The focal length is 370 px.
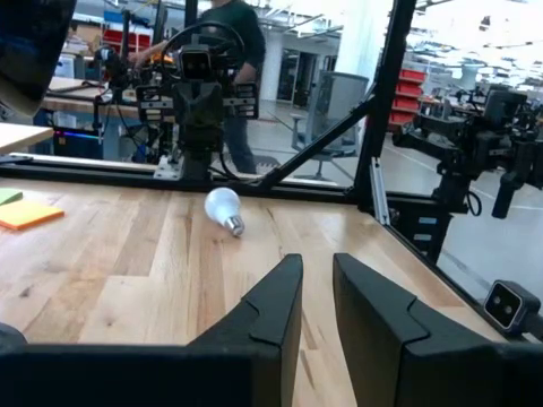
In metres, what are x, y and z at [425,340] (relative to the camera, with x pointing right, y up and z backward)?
(0.025, -0.022, -0.057)

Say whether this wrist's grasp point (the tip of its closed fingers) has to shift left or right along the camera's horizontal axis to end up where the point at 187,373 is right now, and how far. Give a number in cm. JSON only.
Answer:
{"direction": "left", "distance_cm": 2.3}

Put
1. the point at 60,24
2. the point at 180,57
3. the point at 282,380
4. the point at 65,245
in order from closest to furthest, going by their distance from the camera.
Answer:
the point at 282,380 → the point at 60,24 → the point at 65,245 → the point at 180,57

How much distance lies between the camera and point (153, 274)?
0.443 metres

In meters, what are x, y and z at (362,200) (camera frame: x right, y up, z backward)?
(0.199, 0.006, -0.792)

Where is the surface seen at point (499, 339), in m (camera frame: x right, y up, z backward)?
(0.258, -0.154, -0.399)

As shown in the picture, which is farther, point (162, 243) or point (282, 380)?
point (162, 243)

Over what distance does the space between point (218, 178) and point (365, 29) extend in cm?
360.5

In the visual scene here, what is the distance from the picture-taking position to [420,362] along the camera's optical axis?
52 mm

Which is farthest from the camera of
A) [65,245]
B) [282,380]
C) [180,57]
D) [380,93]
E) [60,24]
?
[380,93]

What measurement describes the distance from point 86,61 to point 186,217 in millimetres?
3602

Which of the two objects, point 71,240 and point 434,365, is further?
point 71,240

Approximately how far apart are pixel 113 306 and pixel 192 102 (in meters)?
0.292

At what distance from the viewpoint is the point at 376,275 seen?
8.7cm

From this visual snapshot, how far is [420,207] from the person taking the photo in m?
0.824

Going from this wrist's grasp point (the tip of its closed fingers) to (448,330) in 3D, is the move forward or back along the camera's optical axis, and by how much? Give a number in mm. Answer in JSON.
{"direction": "back", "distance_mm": 48}

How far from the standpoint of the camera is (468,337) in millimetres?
58

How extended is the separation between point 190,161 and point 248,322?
695 mm

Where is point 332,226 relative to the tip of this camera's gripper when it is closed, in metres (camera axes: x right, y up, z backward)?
(0.096, -0.022, -0.557)

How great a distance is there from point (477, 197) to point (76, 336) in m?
0.873

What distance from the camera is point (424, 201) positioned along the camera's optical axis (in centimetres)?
83.1

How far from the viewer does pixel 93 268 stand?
0.437 m

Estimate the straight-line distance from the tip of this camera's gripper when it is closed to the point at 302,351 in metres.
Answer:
0.268

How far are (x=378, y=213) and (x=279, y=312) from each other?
693mm

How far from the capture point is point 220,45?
605mm

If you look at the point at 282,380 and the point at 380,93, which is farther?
the point at 380,93

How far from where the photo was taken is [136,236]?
52.7cm
